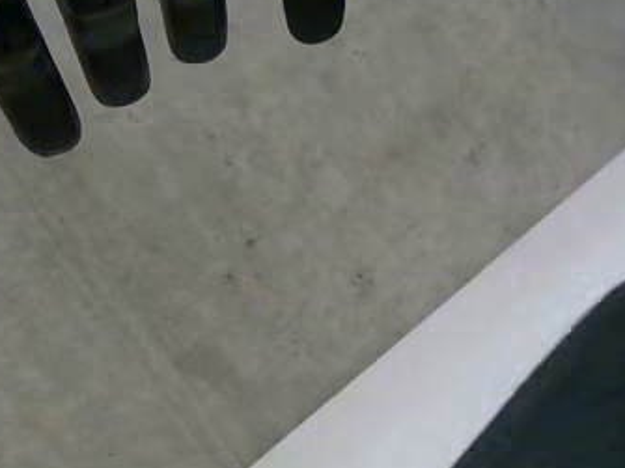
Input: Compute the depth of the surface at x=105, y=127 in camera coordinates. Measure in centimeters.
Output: 67.0 centimeters
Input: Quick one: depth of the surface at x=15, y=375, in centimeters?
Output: 60.0 centimeters
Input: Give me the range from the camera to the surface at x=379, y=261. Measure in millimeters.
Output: 752 millimeters
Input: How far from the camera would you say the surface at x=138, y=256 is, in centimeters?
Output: 65.9 centimeters
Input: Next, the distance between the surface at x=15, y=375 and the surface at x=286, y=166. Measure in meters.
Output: 0.314 meters
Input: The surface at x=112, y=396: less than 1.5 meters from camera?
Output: yes
